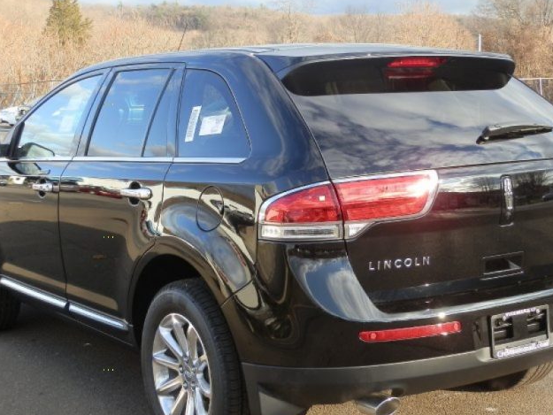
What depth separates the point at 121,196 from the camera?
3822 millimetres

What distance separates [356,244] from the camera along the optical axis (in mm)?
2918

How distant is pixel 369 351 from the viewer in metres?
2.90

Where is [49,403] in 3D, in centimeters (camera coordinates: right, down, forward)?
(-122, 105, 417)

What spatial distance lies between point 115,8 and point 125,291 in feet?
158

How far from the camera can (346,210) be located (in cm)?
291

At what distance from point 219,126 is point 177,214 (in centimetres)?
44

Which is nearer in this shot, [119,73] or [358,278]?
[358,278]

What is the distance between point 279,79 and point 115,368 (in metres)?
2.30

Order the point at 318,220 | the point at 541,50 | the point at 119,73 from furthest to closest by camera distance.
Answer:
1. the point at 541,50
2. the point at 119,73
3. the point at 318,220

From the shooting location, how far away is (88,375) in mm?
4581

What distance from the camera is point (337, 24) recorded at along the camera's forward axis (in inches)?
2413

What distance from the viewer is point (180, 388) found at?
350cm

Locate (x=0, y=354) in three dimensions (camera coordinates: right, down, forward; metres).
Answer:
(-1.78, 0.95, 4.99)

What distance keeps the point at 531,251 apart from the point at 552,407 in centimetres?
112

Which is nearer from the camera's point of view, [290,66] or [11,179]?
[290,66]

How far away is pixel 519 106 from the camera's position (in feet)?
11.7

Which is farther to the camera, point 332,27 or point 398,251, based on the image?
point 332,27

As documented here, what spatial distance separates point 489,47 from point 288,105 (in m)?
46.7

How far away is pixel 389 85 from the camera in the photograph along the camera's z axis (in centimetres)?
332

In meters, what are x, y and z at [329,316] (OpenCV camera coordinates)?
(0.20, 0.40, 2.87)

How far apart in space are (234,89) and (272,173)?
58cm

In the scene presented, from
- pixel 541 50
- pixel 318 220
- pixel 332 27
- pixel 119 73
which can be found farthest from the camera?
pixel 332 27
